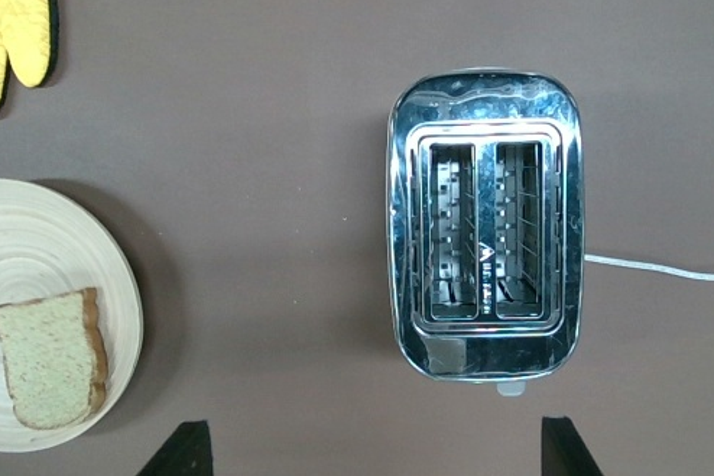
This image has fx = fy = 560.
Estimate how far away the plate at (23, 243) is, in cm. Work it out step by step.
True span ~ 28.9 cm
Opposite edges: (45, 188), (45, 447)
Span in the image = 447 - 188 = 259 px
Depth = focal length * true span / span in the image = 560 * 28.9 / 259 = 62.5 cm
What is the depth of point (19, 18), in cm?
59.6
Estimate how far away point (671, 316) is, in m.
0.623
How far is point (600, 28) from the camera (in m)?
0.596
